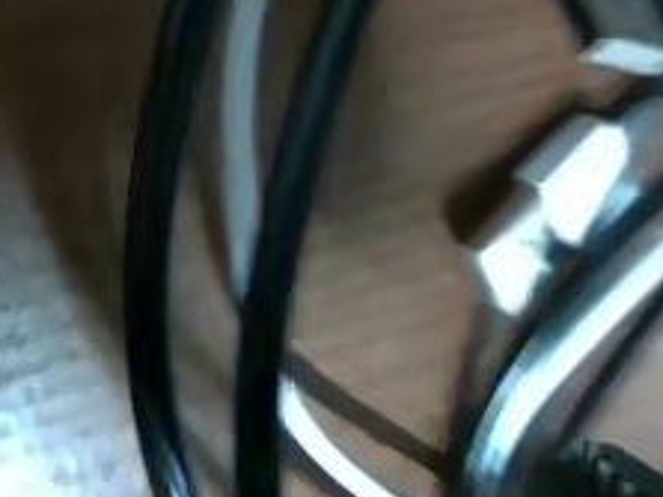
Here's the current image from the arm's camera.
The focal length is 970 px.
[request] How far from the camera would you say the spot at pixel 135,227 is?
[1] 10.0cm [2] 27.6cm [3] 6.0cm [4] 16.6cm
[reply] 1
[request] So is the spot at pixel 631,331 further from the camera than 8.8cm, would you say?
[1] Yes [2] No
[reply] 1
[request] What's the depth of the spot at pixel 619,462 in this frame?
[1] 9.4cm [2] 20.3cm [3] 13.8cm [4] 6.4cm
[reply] 1
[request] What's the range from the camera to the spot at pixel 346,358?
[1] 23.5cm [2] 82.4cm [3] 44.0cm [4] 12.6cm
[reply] 4
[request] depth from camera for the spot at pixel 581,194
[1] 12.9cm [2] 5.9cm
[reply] 1
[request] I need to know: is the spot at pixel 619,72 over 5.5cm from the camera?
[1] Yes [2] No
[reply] 1
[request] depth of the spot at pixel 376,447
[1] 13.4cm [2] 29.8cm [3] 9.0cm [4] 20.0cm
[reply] 1
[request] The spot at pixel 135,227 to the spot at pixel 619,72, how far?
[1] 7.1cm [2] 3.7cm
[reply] 1
